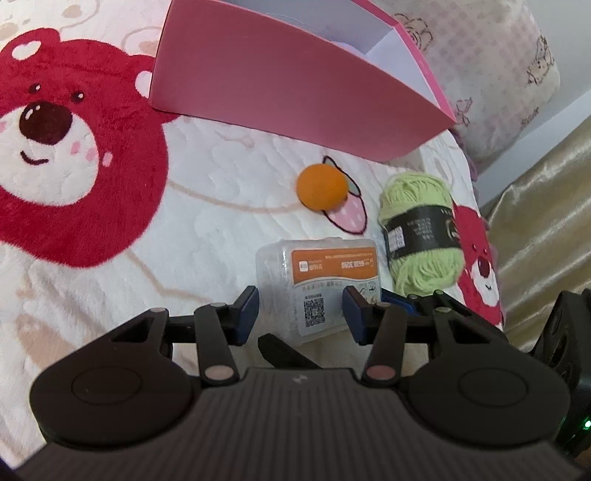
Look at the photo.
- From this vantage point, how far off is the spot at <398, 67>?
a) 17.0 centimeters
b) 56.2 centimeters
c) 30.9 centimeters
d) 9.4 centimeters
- c
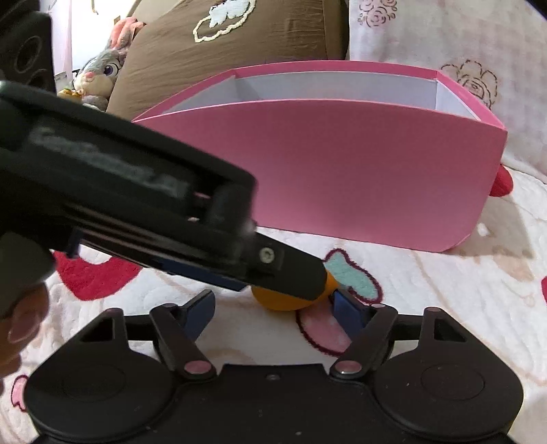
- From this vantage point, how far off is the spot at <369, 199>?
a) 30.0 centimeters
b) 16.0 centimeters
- b
